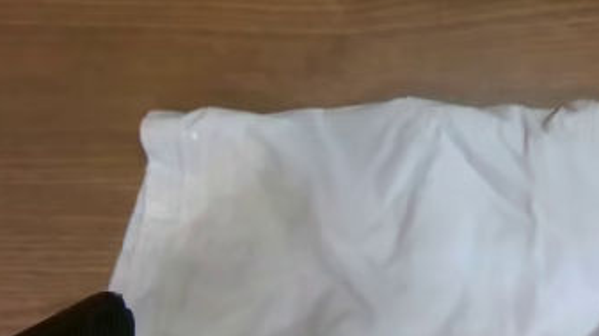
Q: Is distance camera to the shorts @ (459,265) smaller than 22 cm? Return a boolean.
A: False
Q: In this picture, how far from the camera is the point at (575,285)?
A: Around 40.6 cm.
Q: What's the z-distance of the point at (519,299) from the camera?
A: About 40.9 cm from the camera.
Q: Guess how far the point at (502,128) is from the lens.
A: Maybe 43.6 cm.
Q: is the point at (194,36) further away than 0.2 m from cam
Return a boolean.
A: True
